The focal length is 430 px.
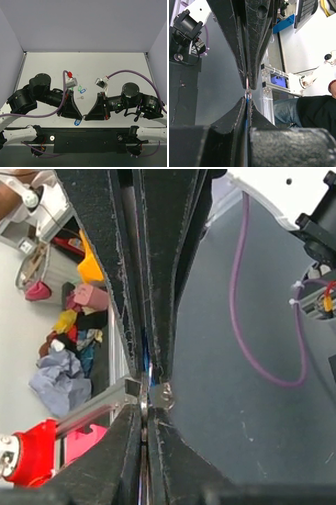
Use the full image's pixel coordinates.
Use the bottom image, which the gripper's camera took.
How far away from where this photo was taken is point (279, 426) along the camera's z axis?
1.852ft

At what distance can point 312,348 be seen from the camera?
1.864ft

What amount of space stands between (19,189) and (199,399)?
982 mm

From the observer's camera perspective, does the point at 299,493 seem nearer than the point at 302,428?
Yes

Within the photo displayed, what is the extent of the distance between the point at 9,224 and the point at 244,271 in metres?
2.431

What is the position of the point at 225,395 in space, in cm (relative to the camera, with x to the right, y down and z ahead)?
(8.6, 8.9, 64.9)

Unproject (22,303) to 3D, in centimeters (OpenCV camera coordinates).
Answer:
(-91.3, -20.9, 269.3)

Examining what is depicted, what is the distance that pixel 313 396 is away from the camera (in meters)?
0.543

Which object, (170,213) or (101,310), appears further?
(101,310)

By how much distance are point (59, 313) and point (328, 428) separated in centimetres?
251.6

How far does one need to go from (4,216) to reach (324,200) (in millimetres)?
1365

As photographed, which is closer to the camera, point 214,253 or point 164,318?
point 164,318

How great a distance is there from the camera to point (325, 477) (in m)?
0.496

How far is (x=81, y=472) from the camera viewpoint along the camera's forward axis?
8.4cm

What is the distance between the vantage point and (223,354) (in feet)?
2.238

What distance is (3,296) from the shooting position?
262.4cm

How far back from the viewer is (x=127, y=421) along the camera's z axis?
0.401ft
